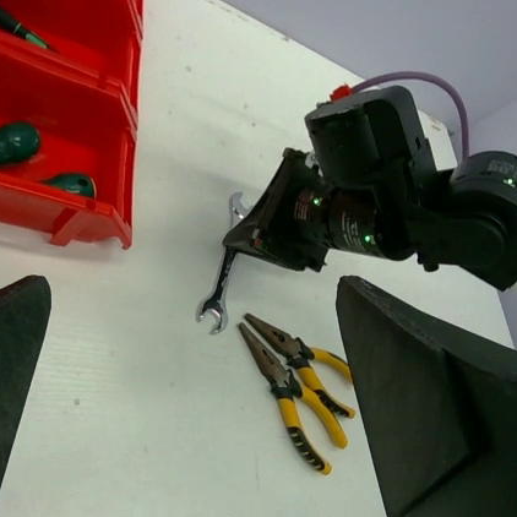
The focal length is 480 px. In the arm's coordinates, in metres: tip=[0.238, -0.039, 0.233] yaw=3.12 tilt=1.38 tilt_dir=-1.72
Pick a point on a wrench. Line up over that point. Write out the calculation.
Wrench: at (213, 305)
Spot straight below the gripper: (2, 385)
Gap right in the picture ≈ 0.180 m
Gap up in the picture ≈ 0.090 m
Picture right, in the arm's axes = (cos(yaw), sin(yaw)) = (cos(3.12), sin(3.12)) = (-1.000, 0.022)
Picture up, in the arm's axes = (-sin(yaw), cos(yaw)) = (-0.022, -1.000)
Move = gap right · picture right + gap up · picture up = 0.180 · (-1.000, 0.022) + 0.090 · (-0.022, -1.000) = (-0.182, -0.086) m
New position = tip + move = (0.238, -0.039) + (-0.182, -0.086) = (0.056, -0.125) m
Distance to move = √((-0.182)² + (-0.086)²) = 0.201 m
Lined up to begin with (within 0.02 m)? 0.201 ≥ 0.02, so no
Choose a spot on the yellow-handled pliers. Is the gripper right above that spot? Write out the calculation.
Yellow-handled pliers: at (284, 385)
Spot straight below the gripper: (2, 385)
Gap right in the picture ≈ 0.258 m
Gap up in the picture ≈ 0.020 m
Picture right, in the arm's axes = (cos(yaw), sin(yaw)) = (cos(3.12), sin(3.12)) = (-1.000, 0.022)
Picture up, in the arm's axes = (-sin(yaw), cos(yaw)) = (-0.022, -1.000)
Move = gap right · picture right + gap up · picture up = 0.258 · (-1.000, 0.022) + 0.020 · (-0.022, -1.000) = (-0.258, -0.014) m
New position = tip + move = (0.238, -0.039) + (-0.258, -0.014) = (-0.020, -0.053) m
Distance to move = √((-0.258)² + (-0.014)²) = 0.258 m
Lined up (within 0.02 m)? 0.258 ≥ 0.02, so no
